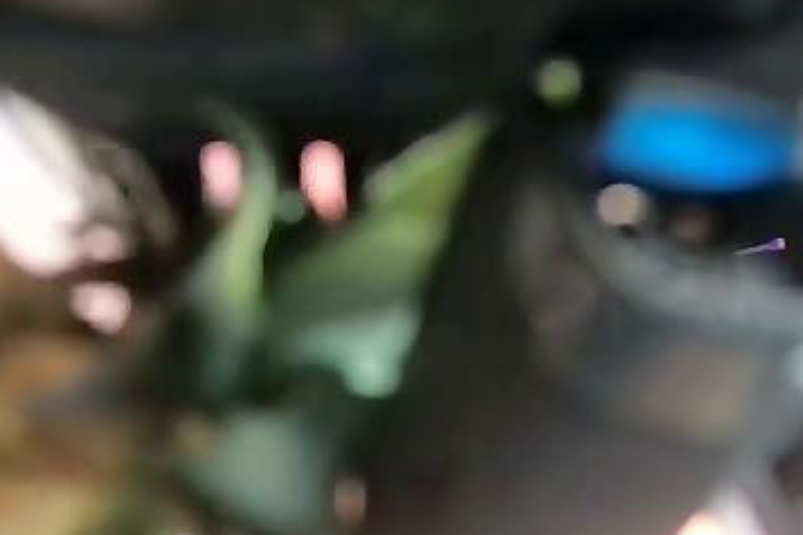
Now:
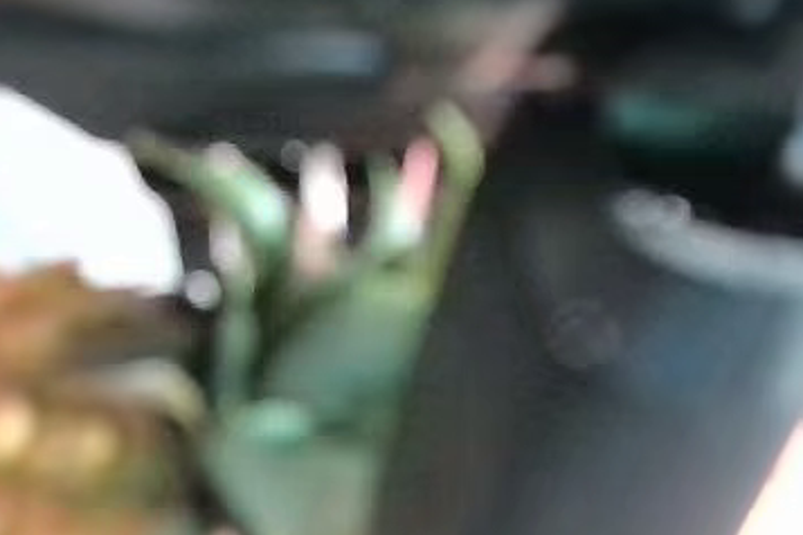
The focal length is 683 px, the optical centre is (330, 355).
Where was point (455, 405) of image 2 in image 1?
on the gripper
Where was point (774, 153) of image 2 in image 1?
on the gripper
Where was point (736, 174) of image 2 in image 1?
on the gripper
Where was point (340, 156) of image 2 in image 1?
on the gripper
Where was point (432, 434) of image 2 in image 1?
on the gripper
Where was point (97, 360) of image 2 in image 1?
moved
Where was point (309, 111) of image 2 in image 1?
on the gripper
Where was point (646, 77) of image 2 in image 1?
on the gripper
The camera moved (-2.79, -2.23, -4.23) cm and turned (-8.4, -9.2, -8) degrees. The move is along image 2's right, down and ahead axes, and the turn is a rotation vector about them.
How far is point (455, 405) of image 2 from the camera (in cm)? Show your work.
Match in image 1: it moves with the camera, so can't triangulate
Estimated depth ≈ 6.2 cm
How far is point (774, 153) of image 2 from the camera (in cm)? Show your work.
Match in image 1: it moves with the camera, so can't triangulate
Estimated depth ≈ 5.2 cm
